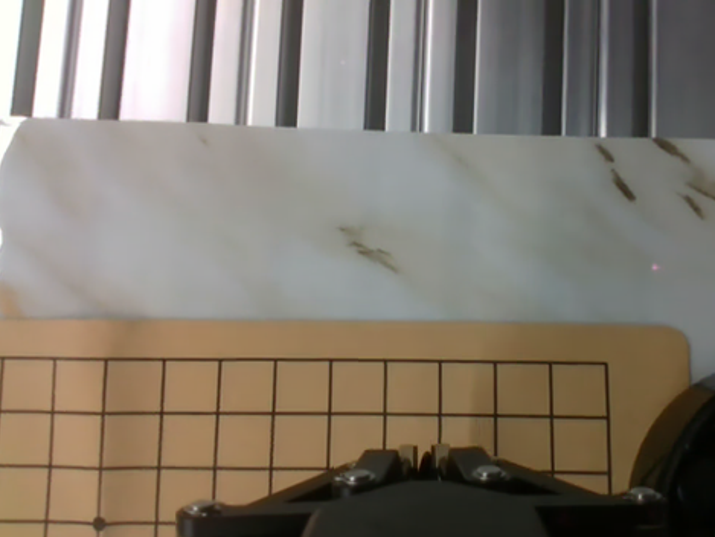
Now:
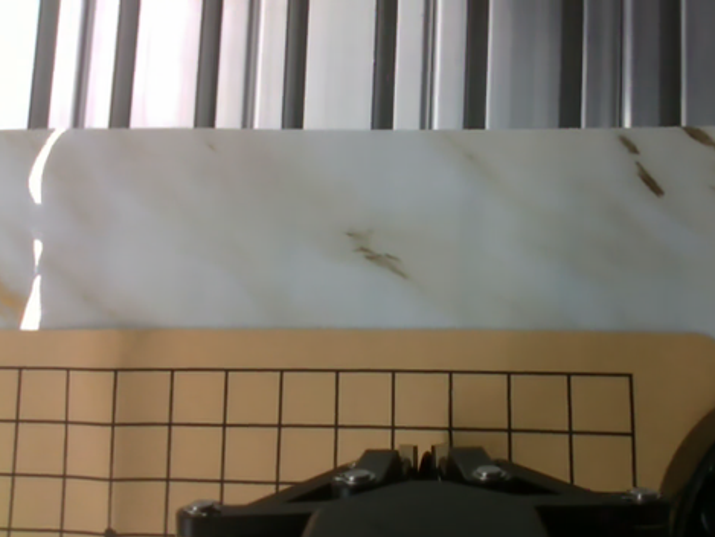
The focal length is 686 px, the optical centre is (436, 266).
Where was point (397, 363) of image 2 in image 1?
[389, 353]
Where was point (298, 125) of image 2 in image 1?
[291, 124]
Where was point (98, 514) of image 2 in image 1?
[86, 503]
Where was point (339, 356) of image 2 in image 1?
[332, 346]
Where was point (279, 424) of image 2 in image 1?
[273, 412]
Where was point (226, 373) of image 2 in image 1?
[219, 362]
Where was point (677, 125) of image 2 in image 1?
[648, 136]
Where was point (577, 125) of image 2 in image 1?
[558, 133]
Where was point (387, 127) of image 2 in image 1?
[380, 128]
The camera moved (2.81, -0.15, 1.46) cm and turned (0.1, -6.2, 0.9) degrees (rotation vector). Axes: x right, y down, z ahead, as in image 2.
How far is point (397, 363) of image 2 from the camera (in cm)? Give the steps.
Same point in image 1: (389, 353)
Lens distortion: small
With the camera's turn undone = (389, 353) rotated by (-0.1, 6.2, -0.9) degrees = (465, 354)
Shift in x = 465 - 397 = 68 px
Pixels from centre = 465 - 436 = 29 px
Depth = (focal length * move right - pixels from centre * move ahead) / shift = (686 * 2.81 - 29 * 1.46) / 68 = (1927.66 - 42.34) / 68 = 1885.32 / 68 = 27.7 cm
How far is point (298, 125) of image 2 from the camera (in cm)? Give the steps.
Same point in image 1: (291, 124)
Lens distortion: small
With the camera's turn undone = (291, 124) rotated by (-0.1, 6.2, -0.9) degrees = (365, 129)
Shift in x = 365 - 298 = 67 px
Pixels from centre = 365 - 436 = -71 px
Depth = (focal length * move right - pixels from centre * move ahead) / shift = (686 * 2.81 - (-71) * 1.46) / 67 = (1927.66 - (-103.66)) / 67 = 2031.32 / 67 = 30.3 cm
